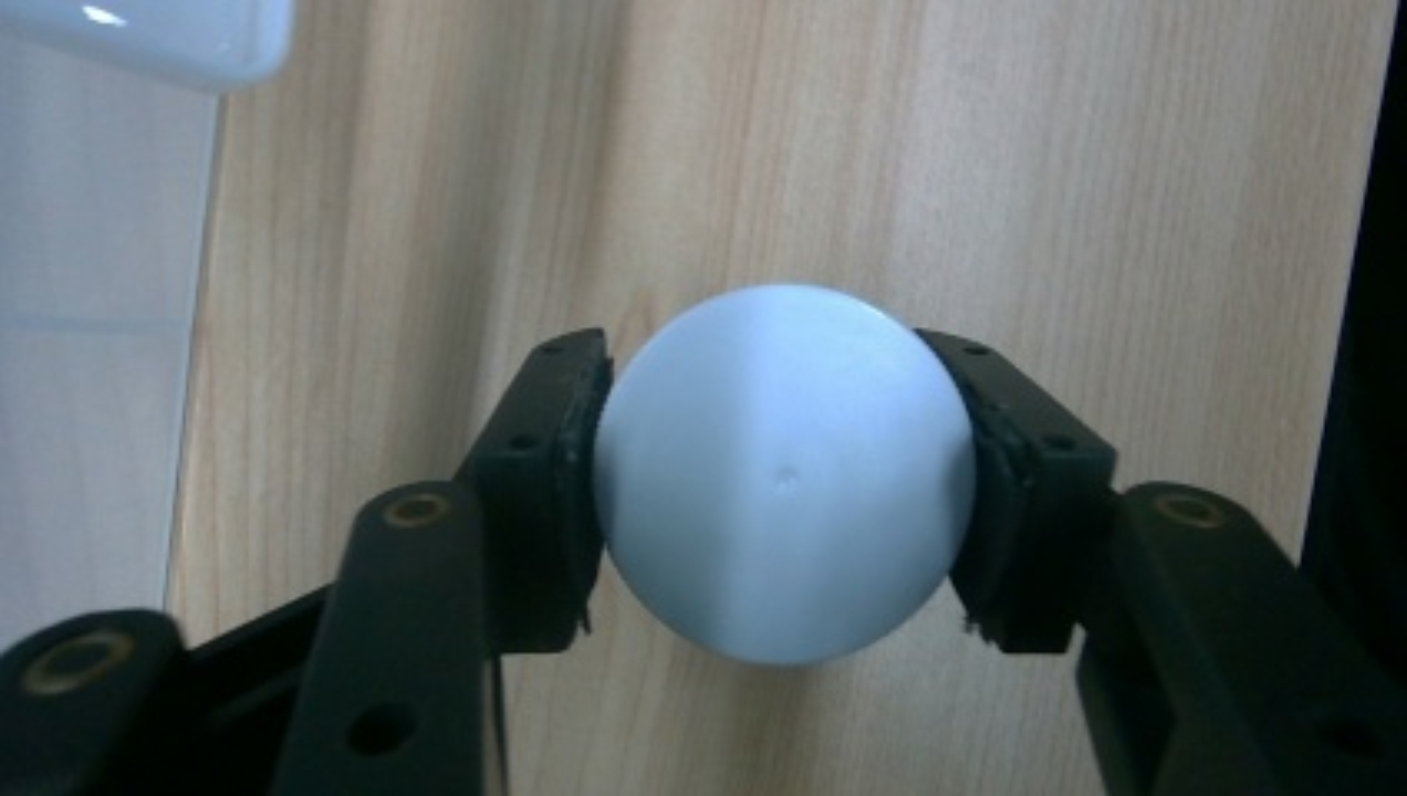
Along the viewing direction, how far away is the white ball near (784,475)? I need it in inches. 3.3 in.
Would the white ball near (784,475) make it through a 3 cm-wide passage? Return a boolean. False
